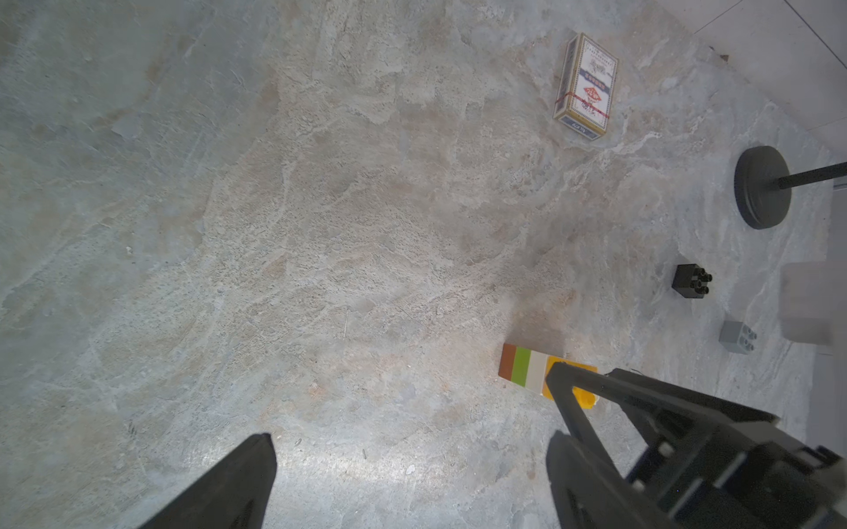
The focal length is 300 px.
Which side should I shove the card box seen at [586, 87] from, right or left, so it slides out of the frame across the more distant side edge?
right

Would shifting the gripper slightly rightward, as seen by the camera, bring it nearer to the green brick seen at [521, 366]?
yes

